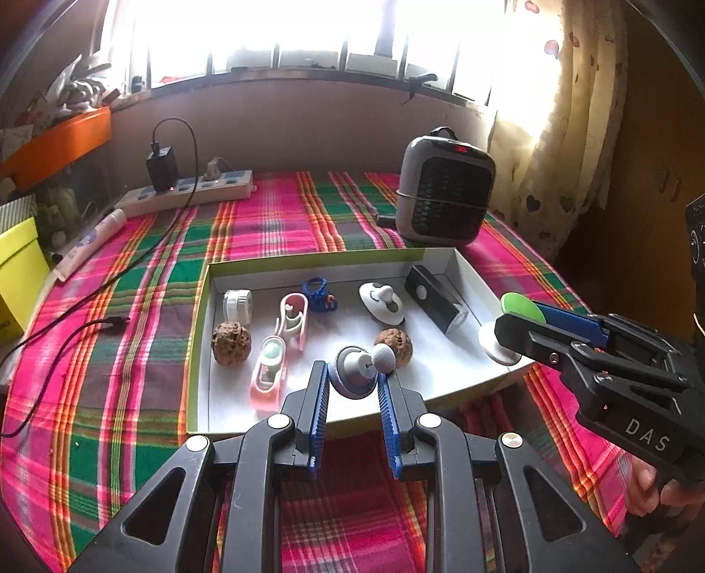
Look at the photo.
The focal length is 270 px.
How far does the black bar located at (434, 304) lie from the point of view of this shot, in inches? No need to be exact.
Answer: Roughly 9 in.
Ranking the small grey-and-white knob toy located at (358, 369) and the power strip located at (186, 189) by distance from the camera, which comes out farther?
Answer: Looks like the power strip.
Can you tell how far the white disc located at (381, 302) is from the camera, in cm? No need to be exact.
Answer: Looks like 22 cm.
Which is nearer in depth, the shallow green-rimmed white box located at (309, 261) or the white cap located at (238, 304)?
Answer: I'd say the white cap.
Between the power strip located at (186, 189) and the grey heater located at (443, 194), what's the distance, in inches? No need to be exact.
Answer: The distance is about 15 in.
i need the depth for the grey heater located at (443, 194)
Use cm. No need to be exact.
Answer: It's roughly 28 cm from the lens.
